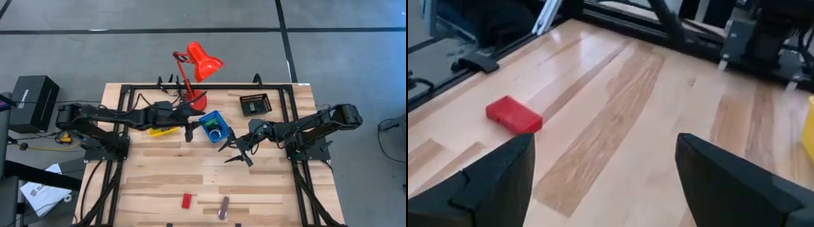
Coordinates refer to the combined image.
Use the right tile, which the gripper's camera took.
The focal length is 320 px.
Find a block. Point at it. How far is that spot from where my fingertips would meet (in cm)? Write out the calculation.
Where the fingertips would meet: pixel (606, 146), depth ≈ 10.9 cm
Block: pixel (515, 113), depth ≈ 37.1 cm
Ahead = object depth - fingertip depth = 37.1 - 10.9 = 26.2 cm
Right of the fingertips ≈ -8.0 cm
Down from the fingertips ≈ 0.7 cm
Distance = sqrt(ahead^2 + right^2 + down^2) = sqrt(26.2^2 + (-8.0)^2 + 0.7^2) = 27.4 cm
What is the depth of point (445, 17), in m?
1.43
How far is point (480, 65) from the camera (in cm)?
46.7
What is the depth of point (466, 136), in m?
0.35
